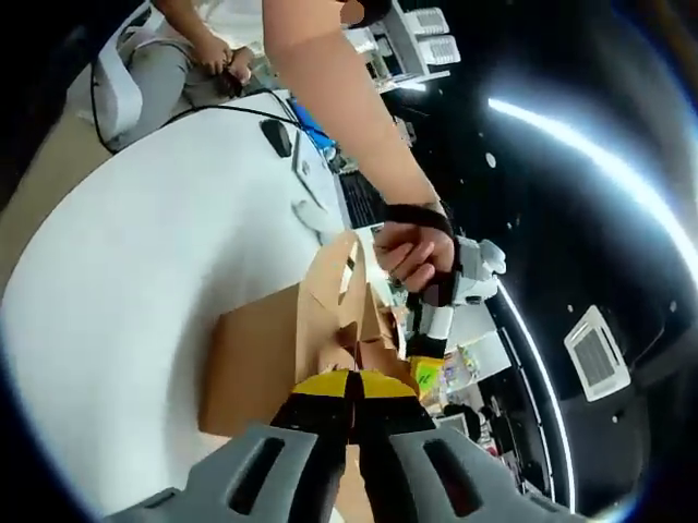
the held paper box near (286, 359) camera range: 10 centimeters
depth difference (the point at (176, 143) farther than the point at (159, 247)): 3 centimeters
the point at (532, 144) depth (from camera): 167 centimeters
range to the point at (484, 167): 285 centimeters
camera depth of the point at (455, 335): 433 centimeters
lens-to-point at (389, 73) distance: 216 centimeters
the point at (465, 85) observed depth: 215 centimeters
